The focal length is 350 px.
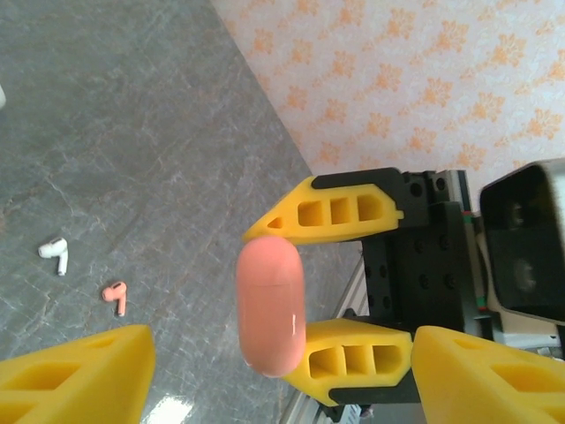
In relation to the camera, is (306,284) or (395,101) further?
(395,101)

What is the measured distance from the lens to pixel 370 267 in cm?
19.3

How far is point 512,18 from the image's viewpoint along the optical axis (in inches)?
22.19

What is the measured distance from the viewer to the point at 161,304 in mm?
376

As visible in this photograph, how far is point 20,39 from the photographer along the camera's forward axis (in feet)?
1.211

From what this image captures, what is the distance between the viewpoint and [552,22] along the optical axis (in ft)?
1.795

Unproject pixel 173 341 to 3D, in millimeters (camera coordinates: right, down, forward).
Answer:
(-112, 138, 371)

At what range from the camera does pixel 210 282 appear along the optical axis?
0.438 m

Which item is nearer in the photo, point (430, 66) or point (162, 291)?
point (162, 291)

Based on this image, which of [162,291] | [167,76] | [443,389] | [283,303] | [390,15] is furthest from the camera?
[390,15]

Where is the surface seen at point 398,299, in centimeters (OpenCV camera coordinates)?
(6.1, 4.4, 17.4)

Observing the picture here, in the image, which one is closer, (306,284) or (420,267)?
(420,267)

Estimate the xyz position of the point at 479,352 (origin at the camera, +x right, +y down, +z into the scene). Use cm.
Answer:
(4.4, 3.0, 7.4)

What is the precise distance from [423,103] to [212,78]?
40.1 cm

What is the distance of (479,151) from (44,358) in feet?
2.440

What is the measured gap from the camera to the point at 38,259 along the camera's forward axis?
303 millimetres

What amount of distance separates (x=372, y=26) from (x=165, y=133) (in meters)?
0.448

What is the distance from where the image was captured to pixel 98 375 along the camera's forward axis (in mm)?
68

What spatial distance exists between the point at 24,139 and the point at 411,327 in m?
0.375

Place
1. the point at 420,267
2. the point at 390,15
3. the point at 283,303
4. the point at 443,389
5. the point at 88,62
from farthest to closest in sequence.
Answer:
the point at 390,15 > the point at 88,62 > the point at 420,267 > the point at 283,303 > the point at 443,389

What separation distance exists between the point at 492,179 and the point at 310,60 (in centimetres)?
43.5

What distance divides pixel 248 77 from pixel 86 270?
1.711ft

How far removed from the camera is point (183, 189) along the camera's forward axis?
46.1 cm
